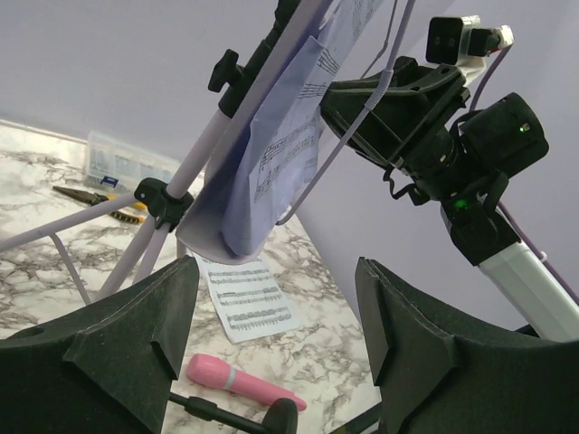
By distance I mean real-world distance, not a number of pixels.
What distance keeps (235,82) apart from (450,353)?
278mm

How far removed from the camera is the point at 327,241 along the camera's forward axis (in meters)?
1.123

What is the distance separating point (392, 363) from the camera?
0.329 ft

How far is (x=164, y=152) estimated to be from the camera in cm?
89.6

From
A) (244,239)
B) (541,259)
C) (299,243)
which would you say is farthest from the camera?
(299,243)

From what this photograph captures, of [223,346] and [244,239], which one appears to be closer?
[244,239]

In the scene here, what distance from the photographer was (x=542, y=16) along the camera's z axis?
779mm

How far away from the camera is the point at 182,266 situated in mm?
129

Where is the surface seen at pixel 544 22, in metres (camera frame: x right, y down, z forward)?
(0.556, -0.440, 0.775)

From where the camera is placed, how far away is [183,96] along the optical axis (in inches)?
31.37

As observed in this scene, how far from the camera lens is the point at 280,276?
0.894 meters

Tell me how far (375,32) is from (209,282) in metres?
0.729

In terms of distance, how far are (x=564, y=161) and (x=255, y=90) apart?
2.686 ft

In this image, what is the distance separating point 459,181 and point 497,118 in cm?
6.8

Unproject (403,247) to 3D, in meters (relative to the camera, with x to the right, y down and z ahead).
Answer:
(0.299, 0.070, 0.959)

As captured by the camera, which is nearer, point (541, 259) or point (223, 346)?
point (541, 259)

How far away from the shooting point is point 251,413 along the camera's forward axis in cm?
58.8
